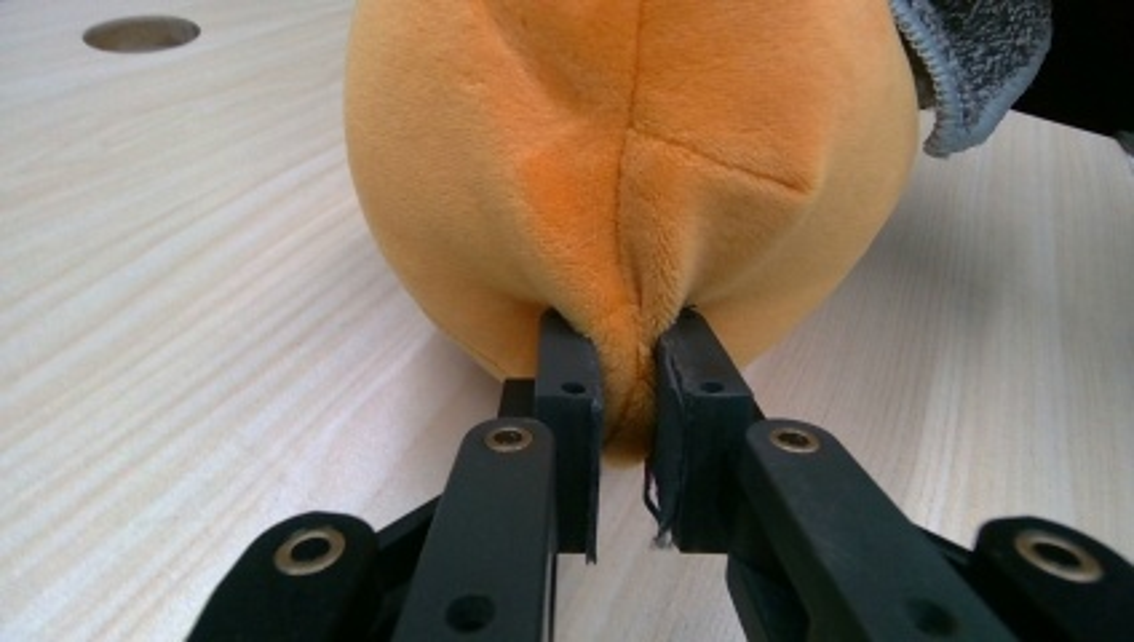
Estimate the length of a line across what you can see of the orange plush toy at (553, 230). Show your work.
Real size ≈ 8.7 cm
Edge pixels: (375, 230), (875, 230)
Apparent size = 875 − 375 = 500 px
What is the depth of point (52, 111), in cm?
22.9
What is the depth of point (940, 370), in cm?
17.6
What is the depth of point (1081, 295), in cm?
21.0
